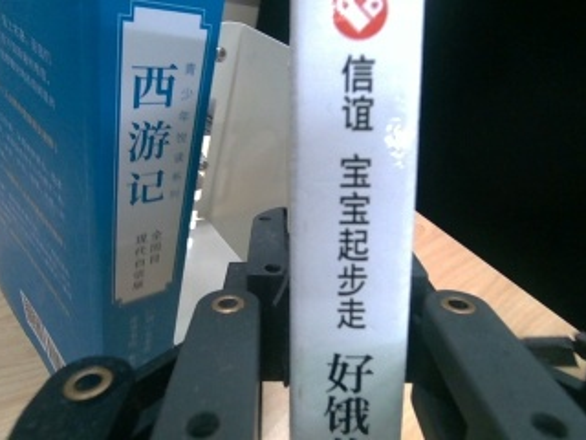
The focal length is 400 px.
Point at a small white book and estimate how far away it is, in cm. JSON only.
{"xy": [356, 41], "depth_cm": 5.8}
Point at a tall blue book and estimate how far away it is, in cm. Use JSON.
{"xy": [66, 81], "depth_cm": 8.8}
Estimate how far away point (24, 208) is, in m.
0.14
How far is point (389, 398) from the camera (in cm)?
6.9
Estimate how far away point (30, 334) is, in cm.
21.9
